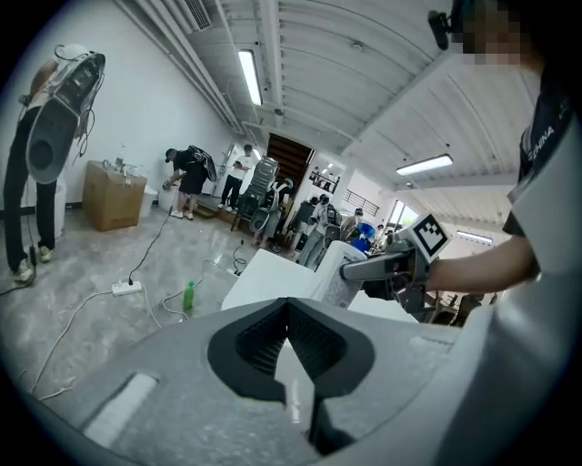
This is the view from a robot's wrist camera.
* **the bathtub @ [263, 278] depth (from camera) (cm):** 71
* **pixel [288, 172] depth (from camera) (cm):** 422
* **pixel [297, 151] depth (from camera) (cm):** 372
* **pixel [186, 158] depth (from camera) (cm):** 187
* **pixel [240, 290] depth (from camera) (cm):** 53
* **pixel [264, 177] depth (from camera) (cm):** 344
